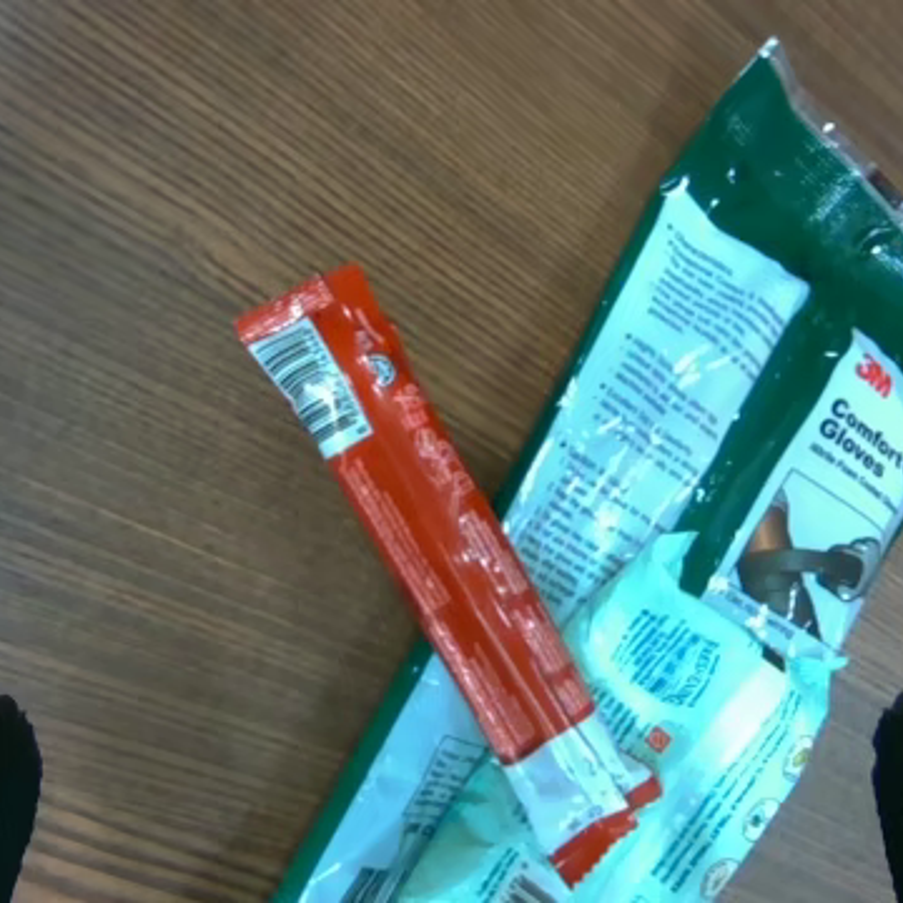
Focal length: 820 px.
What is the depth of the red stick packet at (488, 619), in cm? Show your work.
Real size ≈ 15.1 cm
Opposite edges: (294, 292), (618, 837)
Size in pixels = √((618 − 294)² + (837 − 292)²) = 634 px
Depth = focal length × real size ÷ size in pixels = 820 × 15.1 ÷ 634 = 19.5 cm
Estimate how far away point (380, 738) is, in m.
0.21
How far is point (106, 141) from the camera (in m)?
0.18
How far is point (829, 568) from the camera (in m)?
0.24
